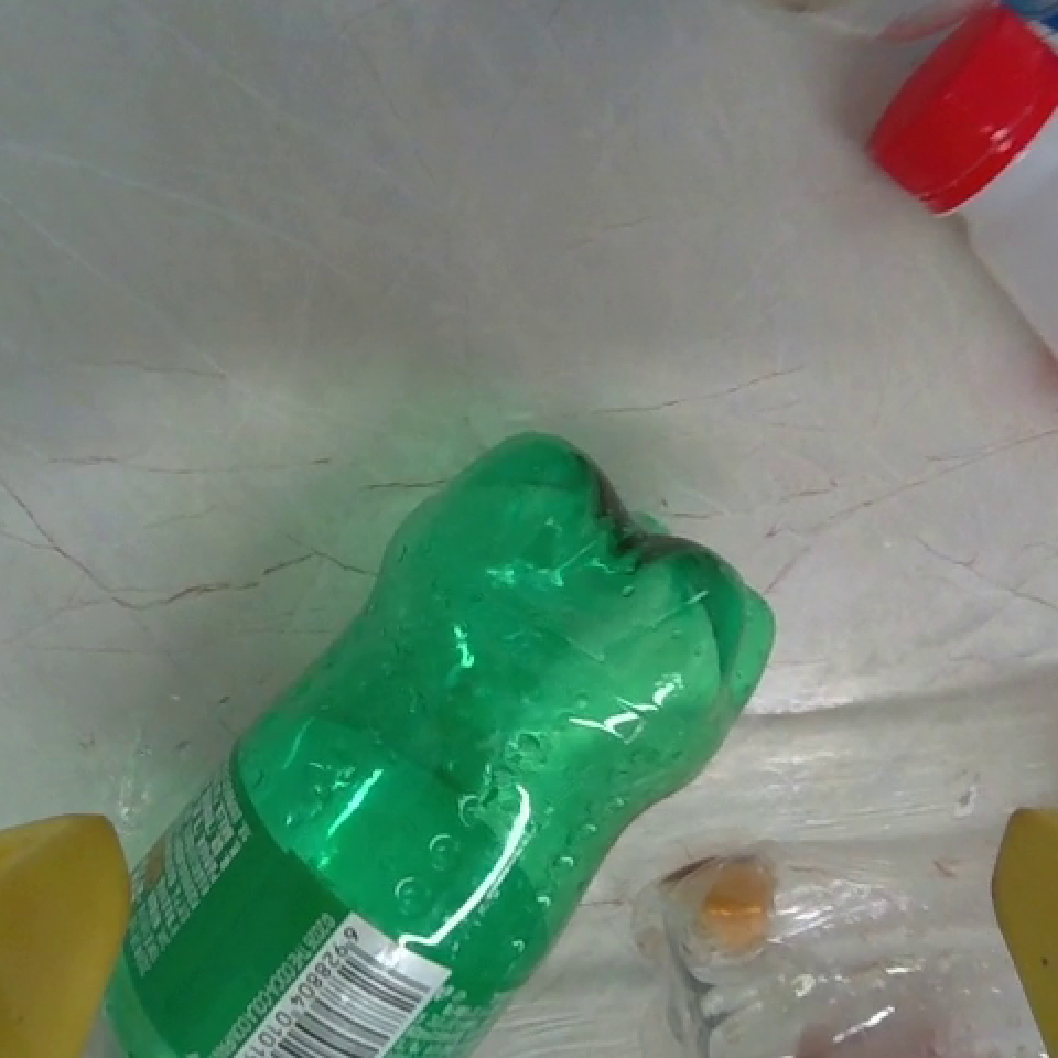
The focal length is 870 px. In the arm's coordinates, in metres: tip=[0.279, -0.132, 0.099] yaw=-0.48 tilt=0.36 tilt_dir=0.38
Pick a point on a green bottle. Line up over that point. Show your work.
Green bottle: pixel (488, 750)
Where the gripper would land: (513, 759)
Gap right in the picture ≈ -0.004 m
Gap up in the picture ≈ 0.000 m
Picture right, in the arm's axes = (cos(yaw), sin(yaw)) = (cos(-0.48), sin(-0.48)) = (0.887, -0.462)
Picture up, in the arm's axes = (-sin(yaw), cos(yaw)) = (0.462, 0.887)
Move = gap right · picture right + gap up · picture up = -0.004 · (0.887, -0.462) + 0.000 · (0.462, 0.887) = (-0.004, 0.002) m
New position = tip + move = (0.279, -0.132) + (-0.004, 0.002) = (0.275, -0.130) m
Distance to move = √((-0.004)² + 0.002²) = 0.004 m
Already lined up (within 0.02 m)? 0.004 < 0.02, so yes
